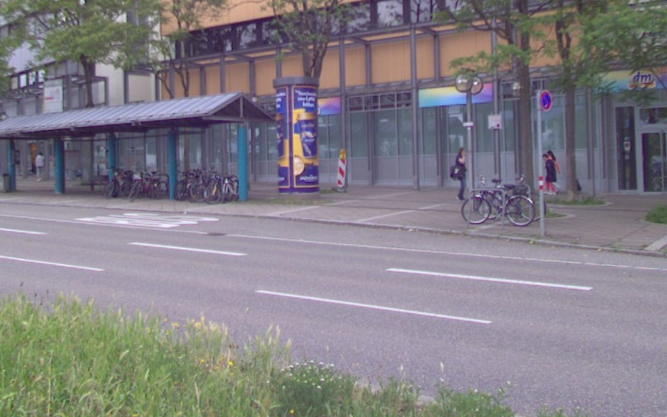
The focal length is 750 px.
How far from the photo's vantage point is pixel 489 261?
1292 centimetres

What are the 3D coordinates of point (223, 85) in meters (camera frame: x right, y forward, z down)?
(-5.21, 34.83, -5.66)

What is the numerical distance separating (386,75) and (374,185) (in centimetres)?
480

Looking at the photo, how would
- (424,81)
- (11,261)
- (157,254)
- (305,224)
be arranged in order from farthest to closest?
(424,81) > (305,224) > (157,254) > (11,261)

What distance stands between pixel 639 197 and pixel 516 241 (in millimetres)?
13247

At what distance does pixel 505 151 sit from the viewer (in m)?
30.4

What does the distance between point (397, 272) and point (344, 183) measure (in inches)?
722

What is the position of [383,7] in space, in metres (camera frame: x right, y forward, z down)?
(2.33, 34.23, -9.07)

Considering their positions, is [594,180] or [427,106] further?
[427,106]

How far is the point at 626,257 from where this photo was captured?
13.4 meters

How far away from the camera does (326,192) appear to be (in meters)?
29.1

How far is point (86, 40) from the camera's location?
2966 cm

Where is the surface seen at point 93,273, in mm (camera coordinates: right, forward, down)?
(-3415, 10586, 892)

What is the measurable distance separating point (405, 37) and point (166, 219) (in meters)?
15.3

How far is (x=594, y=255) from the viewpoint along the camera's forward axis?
13.6 m

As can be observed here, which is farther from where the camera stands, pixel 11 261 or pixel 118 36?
pixel 118 36

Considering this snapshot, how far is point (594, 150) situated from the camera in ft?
85.7

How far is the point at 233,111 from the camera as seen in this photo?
88.3 feet

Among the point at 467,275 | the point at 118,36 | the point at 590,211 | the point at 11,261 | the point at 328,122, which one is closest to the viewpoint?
the point at 467,275

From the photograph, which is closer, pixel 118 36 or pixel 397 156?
pixel 118 36

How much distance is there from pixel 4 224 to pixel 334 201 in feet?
36.1

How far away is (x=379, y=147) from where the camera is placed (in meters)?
33.6

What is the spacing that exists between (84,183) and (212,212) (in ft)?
52.2
